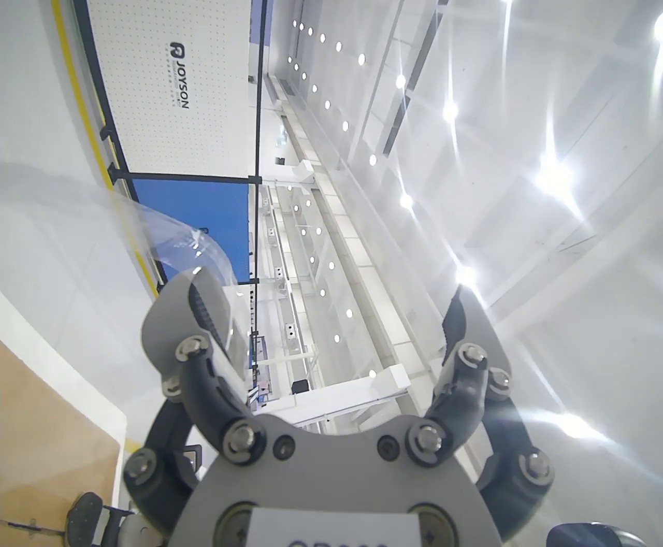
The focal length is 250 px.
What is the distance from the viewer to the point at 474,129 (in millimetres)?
4592

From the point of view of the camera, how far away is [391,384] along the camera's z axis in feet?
18.487

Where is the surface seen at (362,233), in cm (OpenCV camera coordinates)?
(81.0, -123.5, 768.5)

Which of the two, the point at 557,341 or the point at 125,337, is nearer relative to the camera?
the point at 125,337

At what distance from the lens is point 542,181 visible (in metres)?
3.793

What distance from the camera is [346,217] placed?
8.117m

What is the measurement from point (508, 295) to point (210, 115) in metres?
5.070

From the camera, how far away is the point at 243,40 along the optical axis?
155.2 cm

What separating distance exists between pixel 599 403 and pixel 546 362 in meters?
0.887

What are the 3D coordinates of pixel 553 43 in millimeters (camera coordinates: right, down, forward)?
(3375, -3597, 3349)

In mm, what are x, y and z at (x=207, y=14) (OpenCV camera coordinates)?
(-805, -1600, 1398)

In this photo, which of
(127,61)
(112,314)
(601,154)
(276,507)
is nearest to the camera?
(276,507)

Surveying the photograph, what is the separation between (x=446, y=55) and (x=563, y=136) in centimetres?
311.3

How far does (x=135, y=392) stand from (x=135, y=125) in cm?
218.2

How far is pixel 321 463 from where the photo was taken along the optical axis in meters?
0.058

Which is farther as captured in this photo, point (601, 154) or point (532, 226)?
point (532, 226)

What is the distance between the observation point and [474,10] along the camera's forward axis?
4.277 m

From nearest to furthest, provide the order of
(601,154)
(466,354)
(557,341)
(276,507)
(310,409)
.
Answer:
(276,507) → (466,354) → (601,154) → (557,341) → (310,409)

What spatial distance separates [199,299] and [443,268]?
231.04 inches

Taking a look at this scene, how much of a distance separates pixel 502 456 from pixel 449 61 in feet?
22.840

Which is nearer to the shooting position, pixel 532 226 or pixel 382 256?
pixel 532 226

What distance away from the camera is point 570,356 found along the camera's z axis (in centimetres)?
363.9

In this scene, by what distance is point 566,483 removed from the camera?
3.632 m
